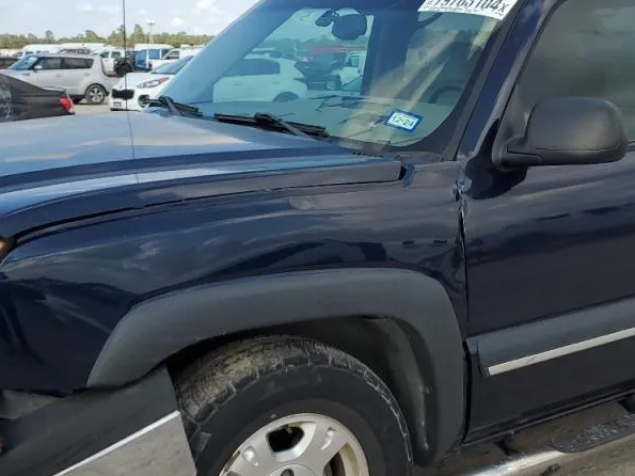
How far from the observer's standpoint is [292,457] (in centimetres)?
290

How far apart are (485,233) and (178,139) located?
983mm

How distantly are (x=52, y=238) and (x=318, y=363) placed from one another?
768mm

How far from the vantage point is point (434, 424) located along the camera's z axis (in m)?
3.18

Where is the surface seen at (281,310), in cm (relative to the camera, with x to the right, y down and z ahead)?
(-9, 18, 278)

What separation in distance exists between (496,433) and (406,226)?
818 millimetres

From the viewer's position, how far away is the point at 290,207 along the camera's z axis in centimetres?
285

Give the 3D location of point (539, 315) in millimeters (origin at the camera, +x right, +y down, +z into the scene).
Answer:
(681, 237, 3332)

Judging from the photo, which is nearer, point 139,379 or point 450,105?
point 139,379

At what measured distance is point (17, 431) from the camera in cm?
255

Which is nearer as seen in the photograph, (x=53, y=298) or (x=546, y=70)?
(x=53, y=298)

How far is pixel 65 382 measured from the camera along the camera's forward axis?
8.37ft

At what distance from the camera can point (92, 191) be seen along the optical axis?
268 cm

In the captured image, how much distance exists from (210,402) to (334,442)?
42 centimetres

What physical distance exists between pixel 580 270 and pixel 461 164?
0.56 m

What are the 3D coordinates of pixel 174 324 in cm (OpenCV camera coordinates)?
(-34, 21, 262)

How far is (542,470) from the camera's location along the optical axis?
3440mm

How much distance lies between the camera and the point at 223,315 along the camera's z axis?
106 inches

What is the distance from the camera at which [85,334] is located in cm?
254

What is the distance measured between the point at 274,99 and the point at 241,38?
0.60 metres
